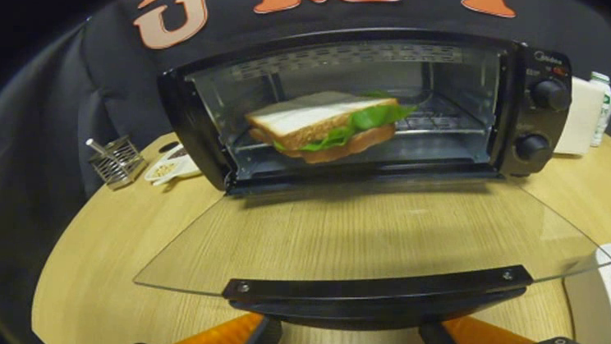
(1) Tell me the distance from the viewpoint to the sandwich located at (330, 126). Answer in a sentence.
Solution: The sandwich located at (330, 126) lies at roughly 215 millimeters from the camera.
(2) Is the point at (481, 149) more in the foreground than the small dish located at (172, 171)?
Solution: Yes.
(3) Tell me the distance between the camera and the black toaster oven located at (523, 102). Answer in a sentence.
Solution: The black toaster oven located at (523, 102) sits 160 millimeters from the camera.
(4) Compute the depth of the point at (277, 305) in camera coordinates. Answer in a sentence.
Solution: The z-distance from the camera to the point at (277, 305) is 108 millimeters.
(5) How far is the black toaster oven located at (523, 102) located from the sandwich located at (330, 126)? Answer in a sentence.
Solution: The distance separating the black toaster oven located at (523, 102) and the sandwich located at (330, 126) is roughly 164 millimeters.
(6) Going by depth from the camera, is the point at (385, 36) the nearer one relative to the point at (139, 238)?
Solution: Yes.
